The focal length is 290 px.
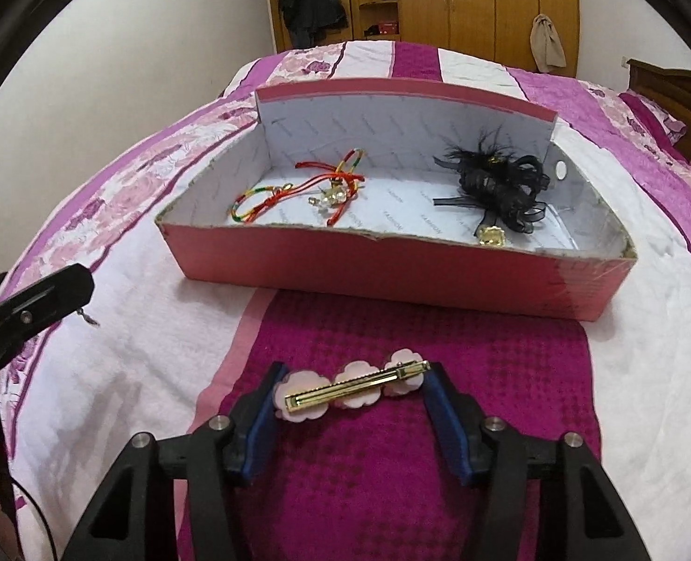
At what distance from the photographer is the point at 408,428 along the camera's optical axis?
0.319 feet

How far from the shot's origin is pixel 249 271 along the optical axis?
14.5 centimetres

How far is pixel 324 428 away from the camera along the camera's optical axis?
100 mm

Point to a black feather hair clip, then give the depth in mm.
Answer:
(500, 187), 166 mm

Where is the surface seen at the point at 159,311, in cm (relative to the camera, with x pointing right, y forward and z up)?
(-11.5, 14.9, -1.7)

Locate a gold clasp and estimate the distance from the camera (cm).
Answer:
(355, 384), 9.9 cm

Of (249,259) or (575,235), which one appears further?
(575,235)

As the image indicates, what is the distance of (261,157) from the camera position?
0.812 ft

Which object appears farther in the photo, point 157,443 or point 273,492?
point 273,492

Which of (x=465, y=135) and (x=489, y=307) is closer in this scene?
(x=489, y=307)

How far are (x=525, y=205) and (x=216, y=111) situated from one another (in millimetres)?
722

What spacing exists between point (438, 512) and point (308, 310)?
109mm

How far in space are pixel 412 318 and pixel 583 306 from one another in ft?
0.320

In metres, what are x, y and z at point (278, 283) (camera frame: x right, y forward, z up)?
(-0.035, 0.148, -0.001)

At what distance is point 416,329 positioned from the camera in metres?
0.128

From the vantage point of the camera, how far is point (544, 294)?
11.3 centimetres

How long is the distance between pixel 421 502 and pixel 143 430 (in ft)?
0.419

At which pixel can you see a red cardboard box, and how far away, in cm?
(401,279), 12.6 cm

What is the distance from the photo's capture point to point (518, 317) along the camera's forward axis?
0.127 m

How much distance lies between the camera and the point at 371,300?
0.142 metres
